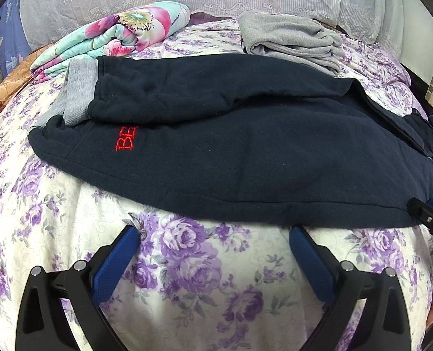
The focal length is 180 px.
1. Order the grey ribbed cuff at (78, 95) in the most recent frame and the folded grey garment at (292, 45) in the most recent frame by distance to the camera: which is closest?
the grey ribbed cuff
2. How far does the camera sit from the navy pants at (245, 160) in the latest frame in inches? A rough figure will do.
about 5 inches
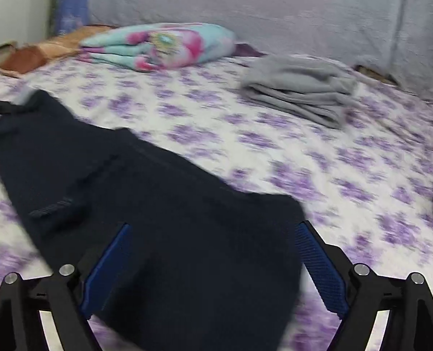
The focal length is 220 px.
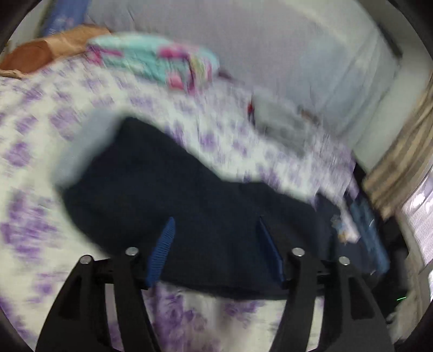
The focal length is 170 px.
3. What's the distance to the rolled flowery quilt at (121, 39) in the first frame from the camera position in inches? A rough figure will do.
about 10 inches
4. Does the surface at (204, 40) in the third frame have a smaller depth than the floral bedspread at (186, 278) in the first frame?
no
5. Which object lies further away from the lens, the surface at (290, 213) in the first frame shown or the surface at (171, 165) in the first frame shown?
the surface at (171, 165) in the first frame shown
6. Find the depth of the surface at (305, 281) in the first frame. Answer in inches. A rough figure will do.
about 3 inches
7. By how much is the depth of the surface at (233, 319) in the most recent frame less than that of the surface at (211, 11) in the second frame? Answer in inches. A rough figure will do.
24 inches
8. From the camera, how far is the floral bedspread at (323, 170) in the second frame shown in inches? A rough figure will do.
about 11 inches
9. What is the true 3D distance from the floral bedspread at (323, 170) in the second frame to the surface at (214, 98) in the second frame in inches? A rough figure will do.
about 10 inches
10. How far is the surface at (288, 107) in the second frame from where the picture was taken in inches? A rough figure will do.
about 17 inches
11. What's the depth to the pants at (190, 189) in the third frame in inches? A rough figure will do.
about 6 inches
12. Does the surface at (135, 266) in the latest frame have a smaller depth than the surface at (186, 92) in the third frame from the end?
yes
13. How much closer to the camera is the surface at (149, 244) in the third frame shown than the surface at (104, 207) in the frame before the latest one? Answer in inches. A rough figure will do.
3 inches
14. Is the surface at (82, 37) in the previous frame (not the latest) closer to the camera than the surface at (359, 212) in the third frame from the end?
no
